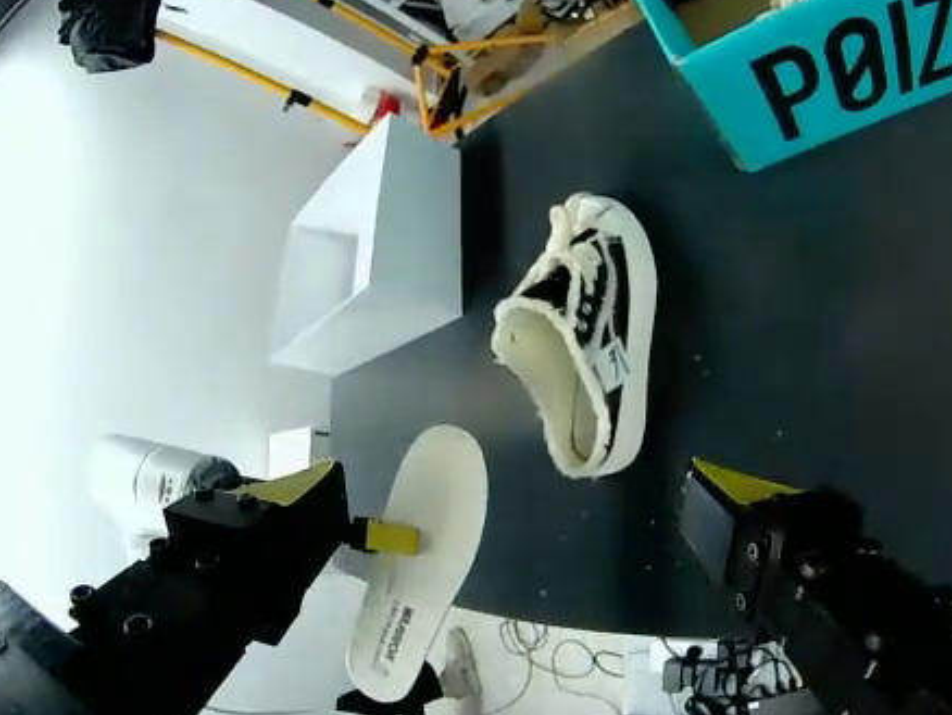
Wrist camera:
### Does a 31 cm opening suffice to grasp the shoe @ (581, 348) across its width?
yes

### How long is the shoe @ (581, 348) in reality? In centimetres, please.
25.3

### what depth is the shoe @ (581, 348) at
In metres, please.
0.336

